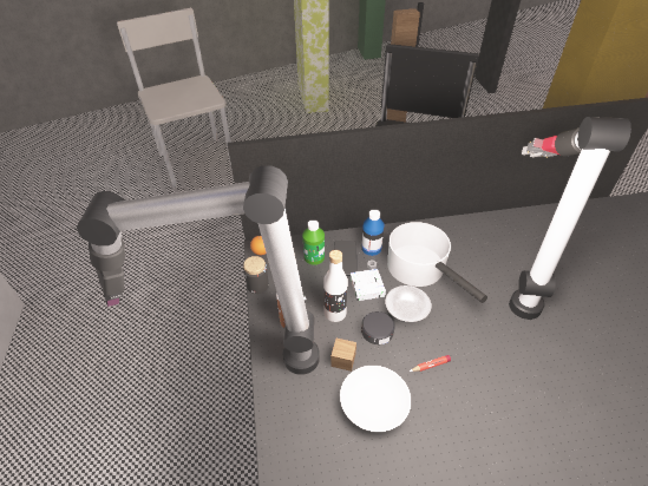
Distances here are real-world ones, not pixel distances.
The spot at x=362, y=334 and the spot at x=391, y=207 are 0.65 m apart.
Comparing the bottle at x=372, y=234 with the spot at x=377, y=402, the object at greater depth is the bottle at x=372, y=234.
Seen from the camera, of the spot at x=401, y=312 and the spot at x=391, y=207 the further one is the spot at x=391, y=207.
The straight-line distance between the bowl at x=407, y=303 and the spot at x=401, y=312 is 0.03 m.
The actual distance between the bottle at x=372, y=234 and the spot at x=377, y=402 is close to 0.48 m.
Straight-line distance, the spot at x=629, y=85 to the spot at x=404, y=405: 1.83 m.
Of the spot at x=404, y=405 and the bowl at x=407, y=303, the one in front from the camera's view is the spot at x=404, y=405.
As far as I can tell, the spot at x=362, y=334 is 1.20 m from the camera.
